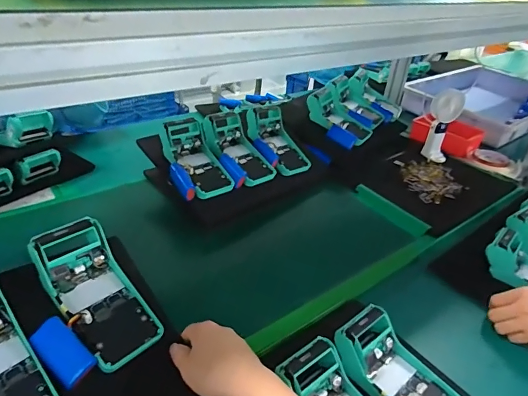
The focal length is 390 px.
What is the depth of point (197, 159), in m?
0.698
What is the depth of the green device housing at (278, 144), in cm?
84.1
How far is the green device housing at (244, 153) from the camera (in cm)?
78.0
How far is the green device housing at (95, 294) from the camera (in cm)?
44.3
